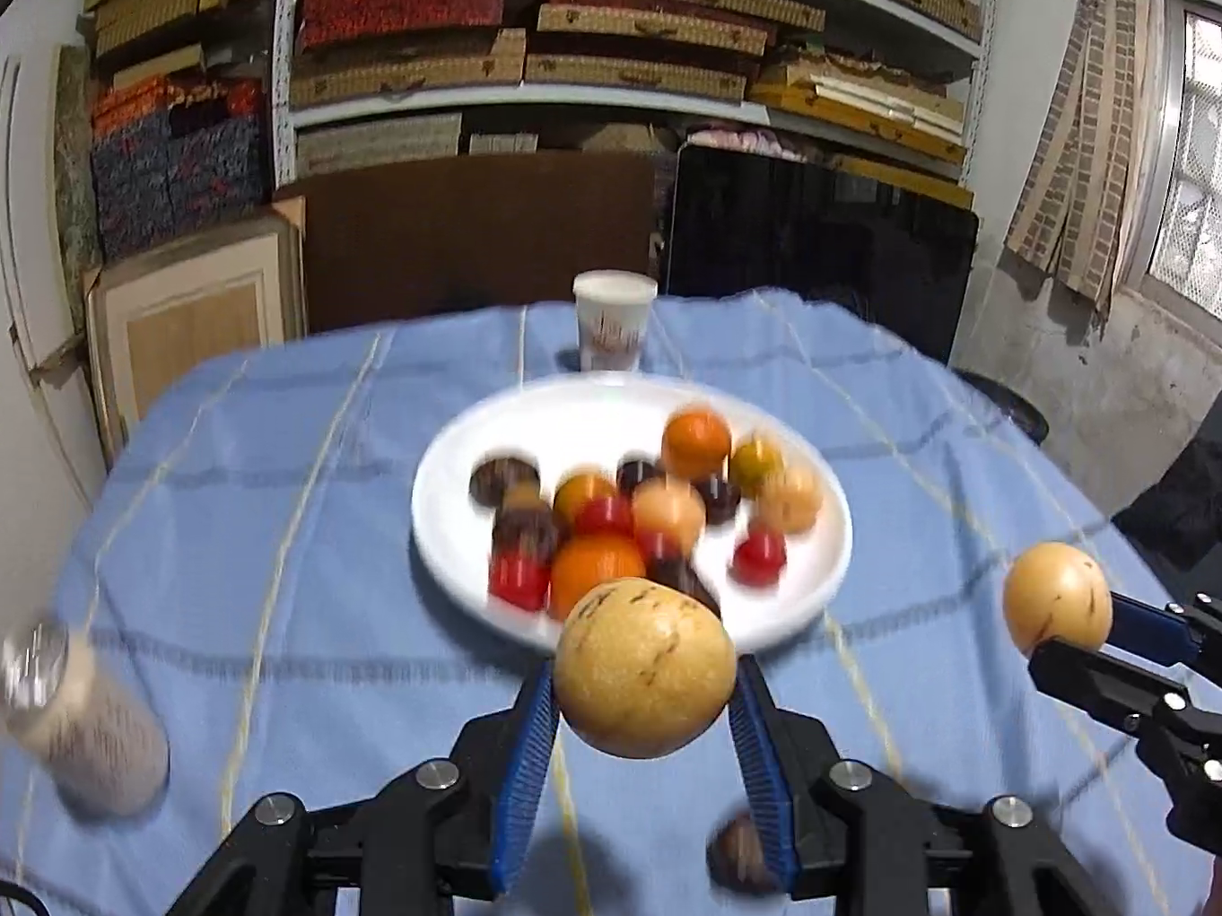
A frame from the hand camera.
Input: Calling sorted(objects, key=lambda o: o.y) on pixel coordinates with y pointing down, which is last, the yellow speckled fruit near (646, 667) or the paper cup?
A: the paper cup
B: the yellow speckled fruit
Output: B: the yellow speckled fruit
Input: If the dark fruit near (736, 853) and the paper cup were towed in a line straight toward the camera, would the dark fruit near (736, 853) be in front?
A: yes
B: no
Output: A: yes
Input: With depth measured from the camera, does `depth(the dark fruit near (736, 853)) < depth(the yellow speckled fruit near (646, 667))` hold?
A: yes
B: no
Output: B: no
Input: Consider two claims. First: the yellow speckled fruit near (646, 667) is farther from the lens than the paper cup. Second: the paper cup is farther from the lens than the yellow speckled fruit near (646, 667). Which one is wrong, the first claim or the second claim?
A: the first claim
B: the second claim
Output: A: the first claim
